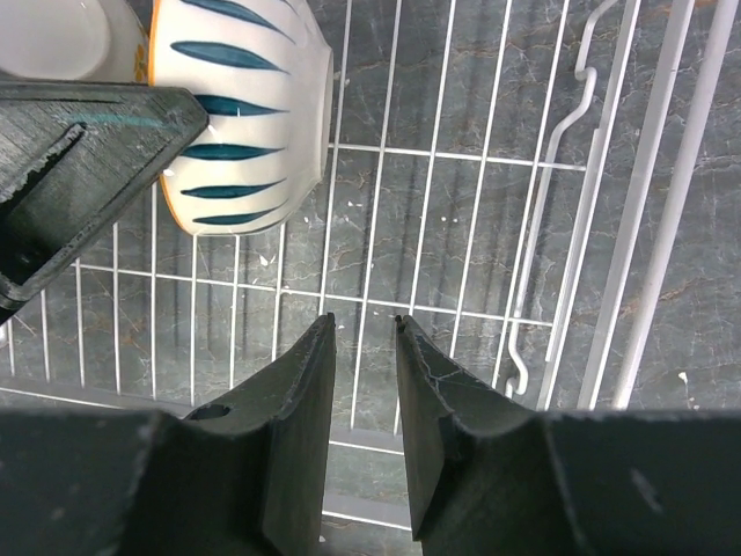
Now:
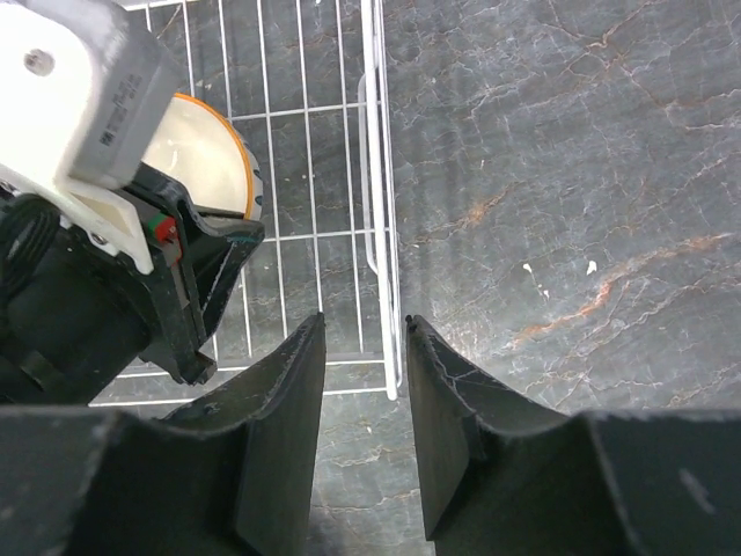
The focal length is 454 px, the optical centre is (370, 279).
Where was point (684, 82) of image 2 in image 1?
out of view
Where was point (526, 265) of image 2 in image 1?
[682, 374]
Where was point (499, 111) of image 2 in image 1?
[710, 189]
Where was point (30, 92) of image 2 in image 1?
out of view
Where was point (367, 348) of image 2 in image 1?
hidden
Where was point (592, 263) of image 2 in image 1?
out of view
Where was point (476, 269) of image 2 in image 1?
[622, 366]
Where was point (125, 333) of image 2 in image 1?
moved
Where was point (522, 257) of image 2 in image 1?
[681, 365]
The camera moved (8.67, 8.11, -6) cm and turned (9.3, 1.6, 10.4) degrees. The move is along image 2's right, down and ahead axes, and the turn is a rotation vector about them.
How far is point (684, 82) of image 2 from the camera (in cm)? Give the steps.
Same point in image 1: out of view, so can't triangulate
Depth ≈ 32.4 cm
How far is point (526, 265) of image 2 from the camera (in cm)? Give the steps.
Same point in image 1: (682, 374)
Lens distortion: small
Without the rotation = (682, 374) rotated by (-9.3, -1.6, -10.4) degrees = (694, 392)
Disparity in x = 694 − 526 = 168 px
Pixels from centre = 694 − 370 = 324 px
Depth = (focal length × move right − pixels from centre × move ahead) / disparity = (454 × 8.67 − 324 × (-6)) / 168 = (3936.18 − (-1944)) / 168 = 5880.18 / 168 = 35.0 cm
